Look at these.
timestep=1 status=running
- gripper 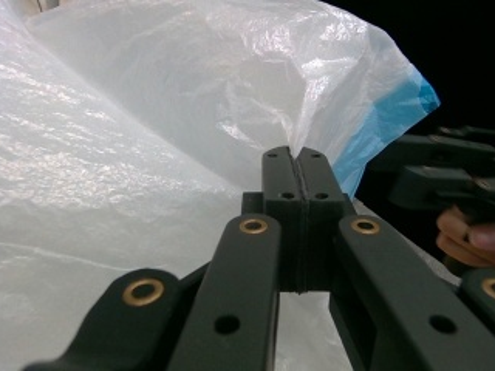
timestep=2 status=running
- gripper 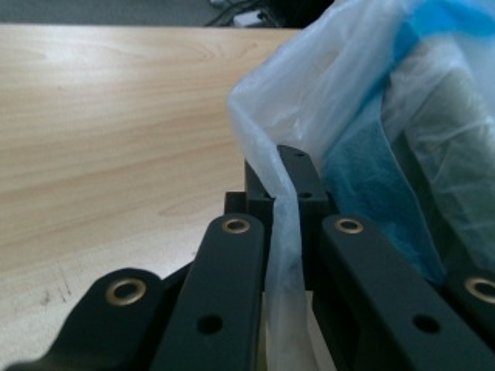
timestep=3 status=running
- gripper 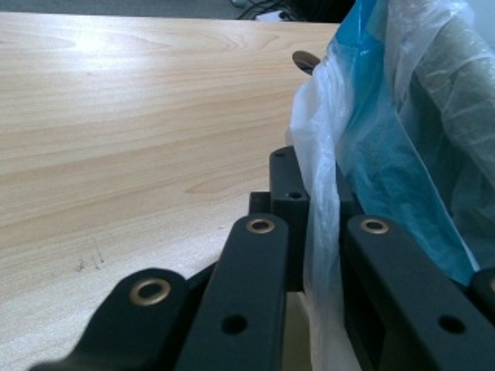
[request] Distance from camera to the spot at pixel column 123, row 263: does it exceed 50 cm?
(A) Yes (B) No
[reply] B
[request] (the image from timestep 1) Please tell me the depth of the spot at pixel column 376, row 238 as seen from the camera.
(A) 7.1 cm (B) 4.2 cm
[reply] A
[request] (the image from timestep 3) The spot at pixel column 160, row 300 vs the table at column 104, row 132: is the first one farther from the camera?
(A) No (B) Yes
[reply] A
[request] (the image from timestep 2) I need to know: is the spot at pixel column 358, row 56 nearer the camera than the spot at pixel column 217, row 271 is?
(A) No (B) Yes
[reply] A
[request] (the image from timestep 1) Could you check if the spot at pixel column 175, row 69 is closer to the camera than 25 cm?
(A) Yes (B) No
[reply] A
